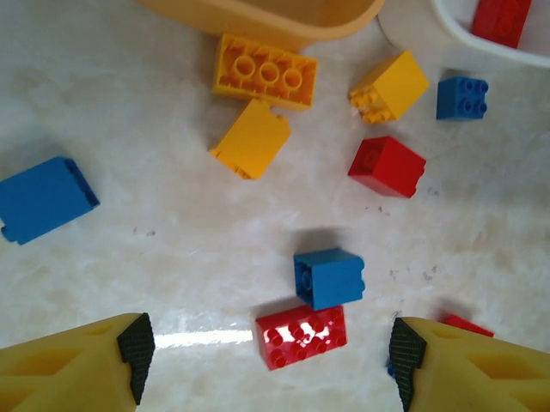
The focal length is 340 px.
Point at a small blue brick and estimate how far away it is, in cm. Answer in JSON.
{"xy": [48, 195], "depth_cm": 16.9}
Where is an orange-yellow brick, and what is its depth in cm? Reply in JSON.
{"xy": [253, 69], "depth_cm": 20.8}
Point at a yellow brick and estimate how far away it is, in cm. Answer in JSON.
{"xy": [251, 145], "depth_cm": 20.2}
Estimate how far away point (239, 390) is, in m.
0.249
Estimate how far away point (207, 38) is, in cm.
21.7
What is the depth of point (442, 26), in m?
0.205
